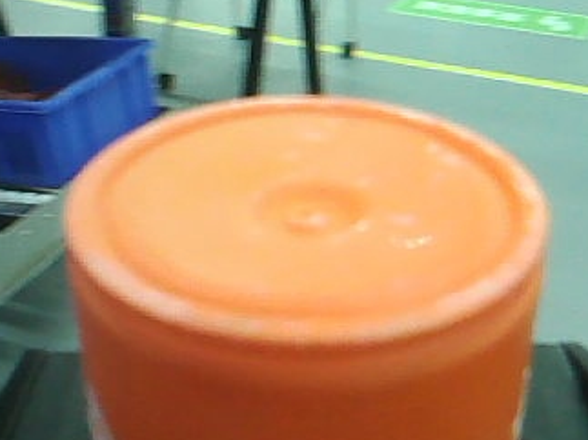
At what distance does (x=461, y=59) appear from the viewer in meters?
3.15

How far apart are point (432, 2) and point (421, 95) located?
3.259 ft

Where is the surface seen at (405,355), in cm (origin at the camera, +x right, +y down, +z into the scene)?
(0.9, 1.1, 7.2)

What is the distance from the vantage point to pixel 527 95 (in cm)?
287.6

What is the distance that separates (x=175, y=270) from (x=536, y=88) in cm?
298.5

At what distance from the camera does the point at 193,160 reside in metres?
0.09

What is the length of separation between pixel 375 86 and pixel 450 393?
291.7 centimetres

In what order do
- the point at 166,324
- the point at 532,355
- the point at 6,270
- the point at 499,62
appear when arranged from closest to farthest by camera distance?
the point at 166,324 → the point at 532,355 → the point at 6,270 → the point at 499,62

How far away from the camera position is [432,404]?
75mm

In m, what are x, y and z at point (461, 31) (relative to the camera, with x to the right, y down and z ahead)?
(0.642, -0.726, 3.409)

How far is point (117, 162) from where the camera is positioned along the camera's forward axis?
3.68 inches

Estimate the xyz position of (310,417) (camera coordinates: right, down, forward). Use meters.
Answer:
(0.001, 0.016, 0.074)

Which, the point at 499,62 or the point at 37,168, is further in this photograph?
the point at 499,62

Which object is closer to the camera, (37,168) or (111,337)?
(111,337)

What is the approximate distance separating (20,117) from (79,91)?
4.57 inches

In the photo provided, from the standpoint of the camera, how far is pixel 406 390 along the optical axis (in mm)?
74

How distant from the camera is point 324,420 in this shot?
74 millimetres

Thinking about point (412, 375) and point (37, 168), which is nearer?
point (412, 375)

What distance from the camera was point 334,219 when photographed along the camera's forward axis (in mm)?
84

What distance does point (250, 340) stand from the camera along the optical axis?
7.1cm

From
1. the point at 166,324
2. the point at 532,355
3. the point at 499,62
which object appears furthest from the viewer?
the point at 499,62
